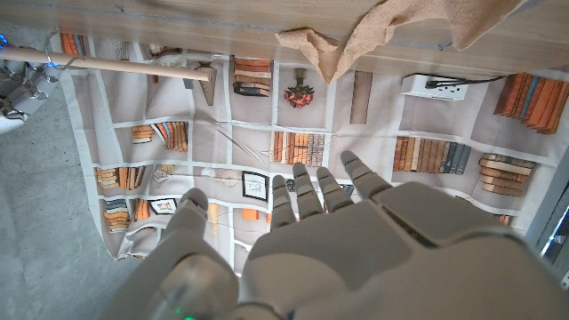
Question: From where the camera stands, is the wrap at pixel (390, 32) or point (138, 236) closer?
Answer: It looks like the wrap at pixel (390, 32) is nearer.

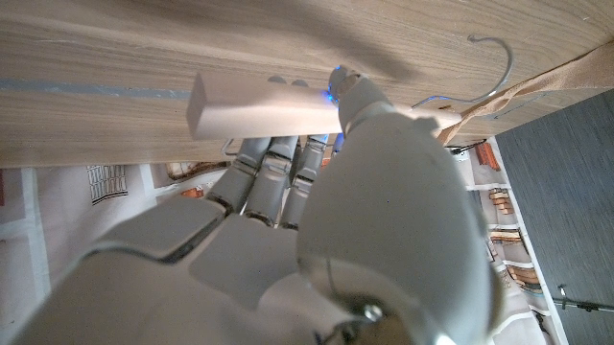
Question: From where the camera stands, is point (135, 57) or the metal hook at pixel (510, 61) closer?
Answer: It looks like point (135, 57) is nearer.

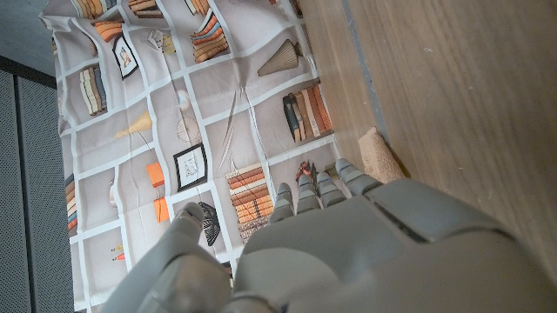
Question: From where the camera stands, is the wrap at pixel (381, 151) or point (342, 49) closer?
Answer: It looks like the wrap at pixel (381, 151) is nearer.

